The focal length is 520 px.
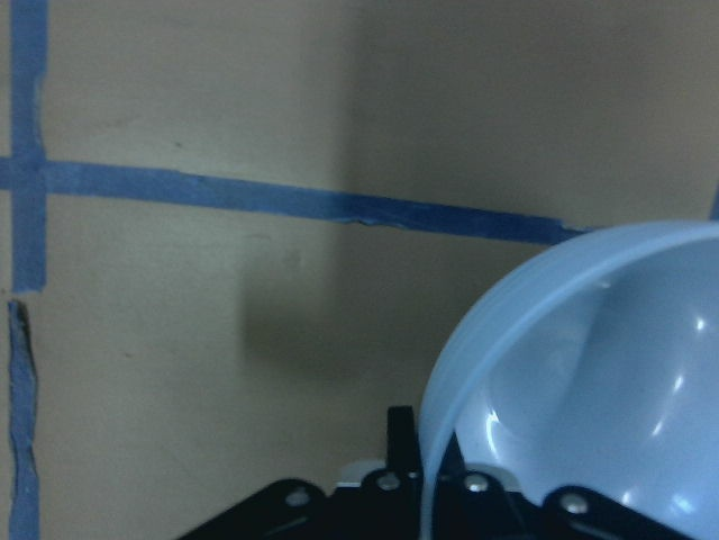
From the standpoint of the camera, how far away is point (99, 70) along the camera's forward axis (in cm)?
15.7

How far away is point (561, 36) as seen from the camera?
0.172 m

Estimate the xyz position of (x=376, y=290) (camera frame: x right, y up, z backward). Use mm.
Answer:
(5, -7, -185)

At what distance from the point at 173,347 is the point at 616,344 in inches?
5.99

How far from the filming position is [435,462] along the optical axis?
0.128 m

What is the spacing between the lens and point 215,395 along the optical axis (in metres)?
0.187

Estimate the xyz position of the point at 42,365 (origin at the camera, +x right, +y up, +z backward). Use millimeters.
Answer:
(-109, -31, -176)

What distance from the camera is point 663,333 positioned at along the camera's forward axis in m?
0.172

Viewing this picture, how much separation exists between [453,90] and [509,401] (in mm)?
108

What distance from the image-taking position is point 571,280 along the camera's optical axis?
0.452 ft

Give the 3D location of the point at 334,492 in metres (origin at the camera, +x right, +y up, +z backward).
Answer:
(-0.006, -0.048, -0.114)

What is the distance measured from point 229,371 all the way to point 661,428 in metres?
0.150

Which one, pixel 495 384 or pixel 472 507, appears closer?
pixel 472 507

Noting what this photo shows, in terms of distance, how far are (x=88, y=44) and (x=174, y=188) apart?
48 mm

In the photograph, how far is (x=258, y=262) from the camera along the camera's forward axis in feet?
0.581

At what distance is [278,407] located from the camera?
19.1 centimetres

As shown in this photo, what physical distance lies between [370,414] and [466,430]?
0.122ft

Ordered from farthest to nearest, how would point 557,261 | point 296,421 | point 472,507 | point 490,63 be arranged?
point 296,421
point 490,63
point 557,261
point 472,507

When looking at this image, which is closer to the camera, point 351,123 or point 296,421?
point 351,123

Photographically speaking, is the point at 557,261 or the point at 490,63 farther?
the point at 490,63

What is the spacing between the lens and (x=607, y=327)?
0.582 feet

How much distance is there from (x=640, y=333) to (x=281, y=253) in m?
0.124

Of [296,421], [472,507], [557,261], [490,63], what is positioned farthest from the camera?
[296,421]
